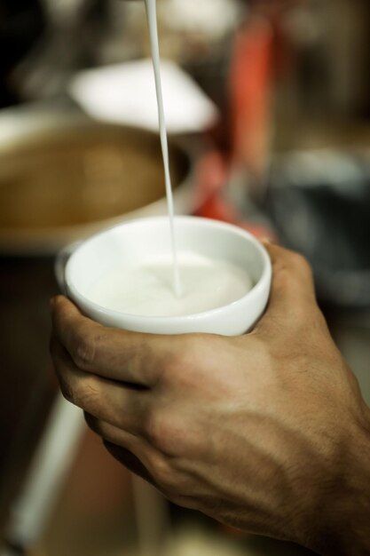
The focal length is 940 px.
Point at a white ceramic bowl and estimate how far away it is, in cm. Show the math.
Location: (160, 245)
Endpoints: (66, 265), (270, 277)
Apparent span = √((270 − 66)² + (277 − 265)²) = 204 px
True span ≈ 9.8 cm
Distance = focal length × true span / apparent span = 940 × 9.8 / 204 = 45.2 cm
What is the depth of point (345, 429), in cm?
41.4
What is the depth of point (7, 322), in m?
0.628
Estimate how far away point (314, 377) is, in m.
0.411
